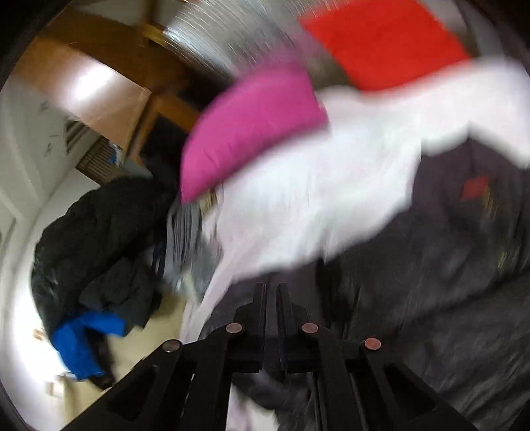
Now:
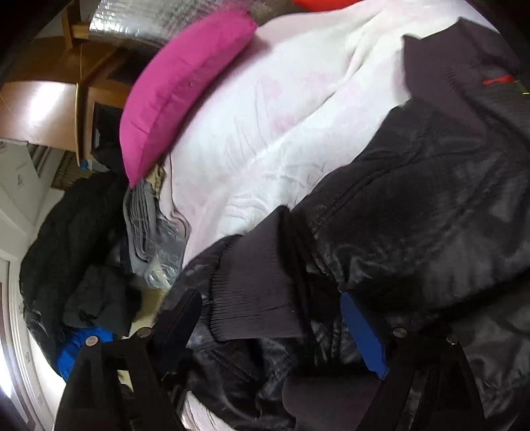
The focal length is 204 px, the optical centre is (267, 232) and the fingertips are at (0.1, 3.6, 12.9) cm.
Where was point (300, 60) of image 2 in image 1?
[348, 149]
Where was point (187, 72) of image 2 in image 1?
[267, 132]
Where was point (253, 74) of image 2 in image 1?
[311, 148]
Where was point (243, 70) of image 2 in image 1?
[303, 140]
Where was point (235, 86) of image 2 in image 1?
[295, 152]
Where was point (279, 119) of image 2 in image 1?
[323, 190]
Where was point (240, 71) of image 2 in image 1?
[301, 140]
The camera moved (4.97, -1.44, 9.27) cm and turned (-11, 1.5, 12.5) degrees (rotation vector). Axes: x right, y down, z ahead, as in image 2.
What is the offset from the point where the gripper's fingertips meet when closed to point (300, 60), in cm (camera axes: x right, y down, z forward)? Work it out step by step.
In image 1: (348, 149)
Lens distortion: too large to triangulate
Depth ≈ 17.2 cm
Right of the camera ≈ 3.8 cm
Down from the camera ≈ -20.1 cm
Offset = (right, down, depth) - fingertips = (3.8, -20.1, 17.2) - (0.1, 3.6, 12.9) = (3.7, -23.7, 4.3) cm
Between the fingers? no
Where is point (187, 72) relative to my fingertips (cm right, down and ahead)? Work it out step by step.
In image 1: (267, 132)
Lens distortion: too large to triangulate
Depth ≈ 18.2 cm
Right of the camera ≈ -10.1 cm
Down from the camera ≈ -20.1 cm
Offset = (right, down, depth) - fingertips = (-10.1, -20.1, 18.2) - (0.1, 3.6, 12.9) = (-10.2, -23.7, 5.3) cm
Between the fingers? no
